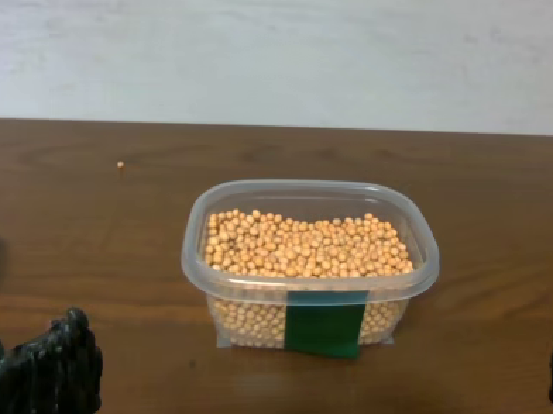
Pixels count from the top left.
### Tell me how far it is between the point at (401, 387) and the point at (144, 97).
(A) 85 cm
(B) 26 cm
(C) 47 cm
(D) 14 cm
C

### How far from the camera would you say the point at (401, 387) is?
(A) 13 cm
(B) 28 cm
B

### How far do you reckon the point at (16, 99) is from the point at (380, 324)?
(A) 53 cm
(B) 76 cm
(C) 107 cm
A

### Length of the straight line joining the point at (258, 102) and the point at (491, 355)?
(A) 77 cm
(B) 42 cm
B

### Compared with the point at (491, 355), is the point at (16, 99) closer to the camera?
(A) Yes
(B) No
B

### If I'm looking through this camera, how far away is the point at (380, 324)?
(A) 14 cm
(B) 7 cm
(C) 28 cm
C

### Quick one: depth of the point at (381, 306)?
(A) 42 cm
(B) 27 cm
B

### Is the camera more than 130 cm away from the point at (144, 97)?
(A) No
(B) Yes
A

